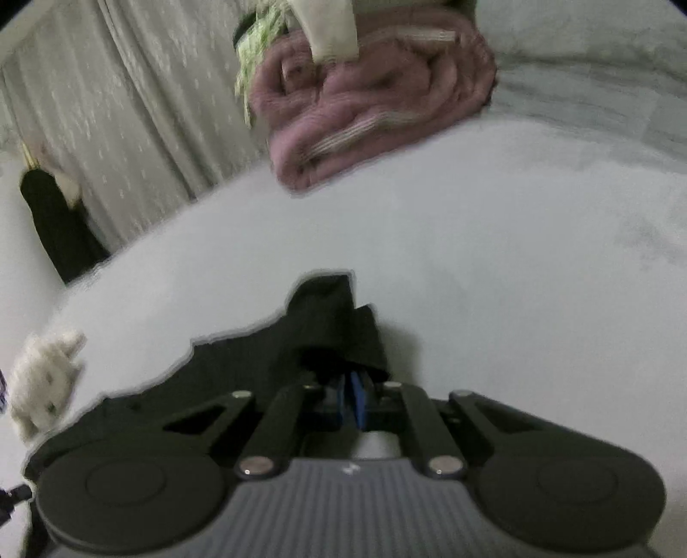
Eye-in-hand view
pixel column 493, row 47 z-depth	46 cm
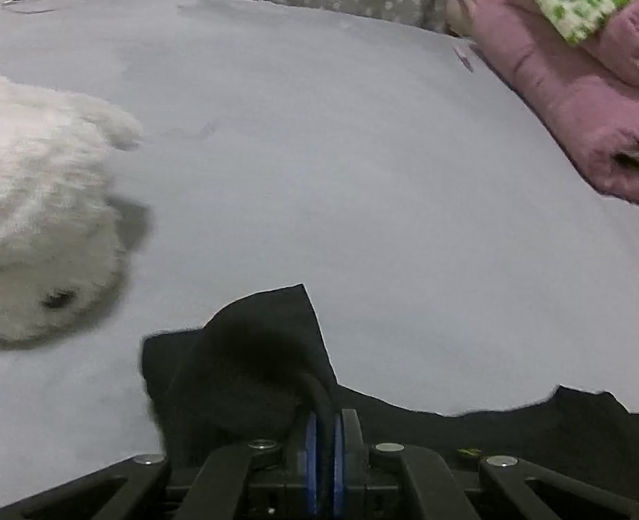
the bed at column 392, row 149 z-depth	54 cm
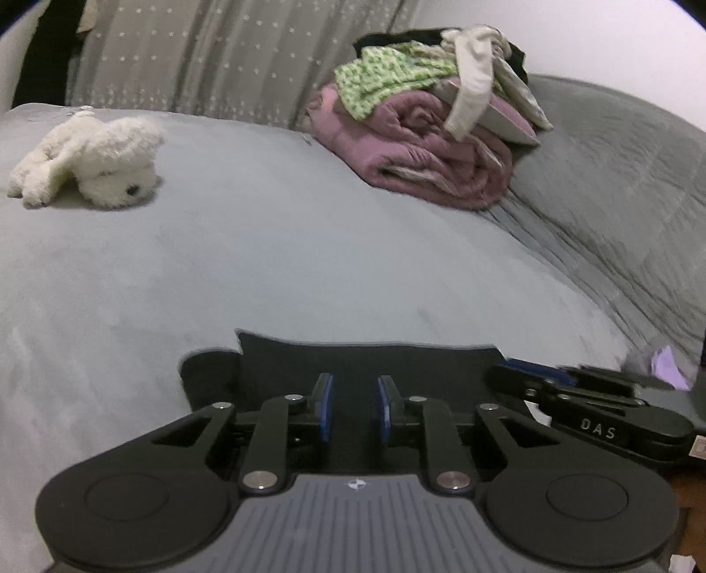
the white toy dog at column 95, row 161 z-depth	28 cm
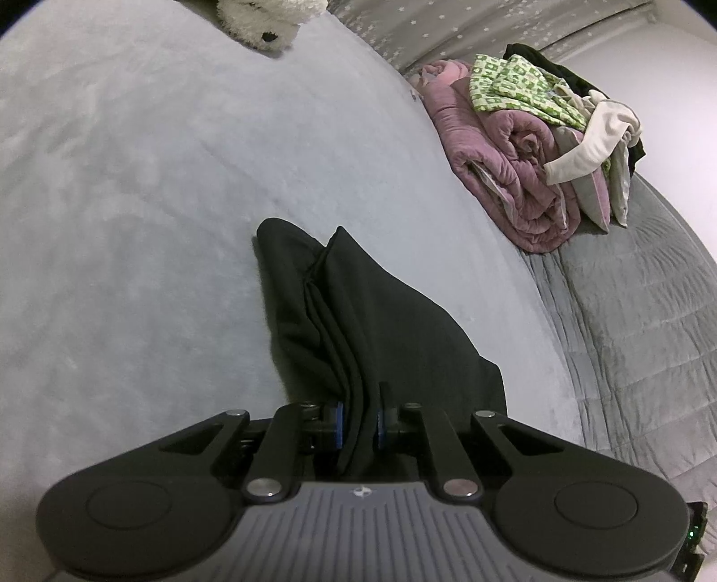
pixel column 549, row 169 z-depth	72 cm
